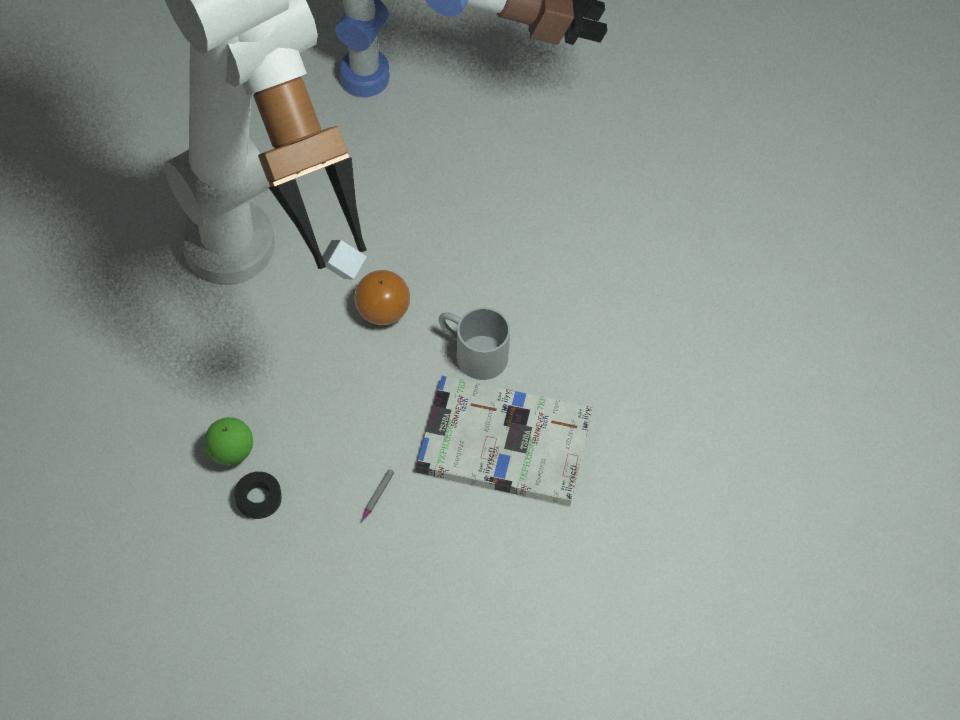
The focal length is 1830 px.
Find the distance between the block at (343, 259) and the camera. Answer in m. Format: JSON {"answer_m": 2.21}
Report the depth value at the pen at (378, 493). Answer in m. Format: JSON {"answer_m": 2.45}
Work out how far the book at (504, 440) is from the camera's viewpoint. Answer in m. Format: JSON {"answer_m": 2.49}
What's the 3D distance the mug at (480, 341) to the pen at (378, 493) (m)? Format: JSON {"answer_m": 0.28}
how far away is the book at (504, 440) from the block at (343, 259)
Answer in m. Format: JSON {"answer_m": 0.42}
Depth reading at the mug at (480, 341) (m)? Format: JSON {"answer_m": 2.59}
